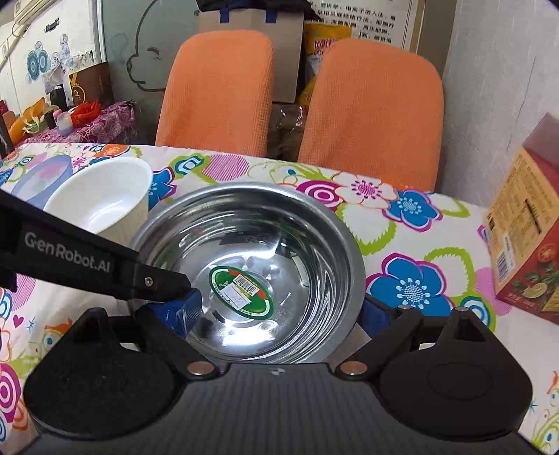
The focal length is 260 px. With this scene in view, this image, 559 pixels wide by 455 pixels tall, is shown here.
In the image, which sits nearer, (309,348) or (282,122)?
(309,348)

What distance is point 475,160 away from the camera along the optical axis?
0.591 meters

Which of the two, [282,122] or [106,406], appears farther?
[282,122]

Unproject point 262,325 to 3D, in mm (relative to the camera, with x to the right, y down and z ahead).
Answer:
(-11, 59, 153)

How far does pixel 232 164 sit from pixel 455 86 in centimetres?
95.6

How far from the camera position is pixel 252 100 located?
2.085 ft

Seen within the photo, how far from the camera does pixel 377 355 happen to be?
6.2cm

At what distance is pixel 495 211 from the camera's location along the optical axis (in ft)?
0.753

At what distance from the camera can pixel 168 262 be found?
0.163 meters

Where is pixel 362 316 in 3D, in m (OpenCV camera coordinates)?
(0.042, 0.044, 0.122)

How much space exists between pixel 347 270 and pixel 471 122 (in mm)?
823

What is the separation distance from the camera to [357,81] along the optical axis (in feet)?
1.940

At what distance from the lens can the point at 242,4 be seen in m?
0.699

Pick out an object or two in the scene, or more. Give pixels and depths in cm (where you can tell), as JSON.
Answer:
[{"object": "steel bowl", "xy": [252, 245], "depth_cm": 18.2}, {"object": "white bowl", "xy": [101, 200], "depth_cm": 22.9}, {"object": "translucent blue bowl", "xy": [45, 175]}]

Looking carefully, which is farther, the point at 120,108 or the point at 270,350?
the point at 120,108

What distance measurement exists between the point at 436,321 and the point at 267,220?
0.125 metres

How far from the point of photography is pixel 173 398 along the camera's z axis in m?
0.044

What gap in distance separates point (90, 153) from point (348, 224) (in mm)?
417
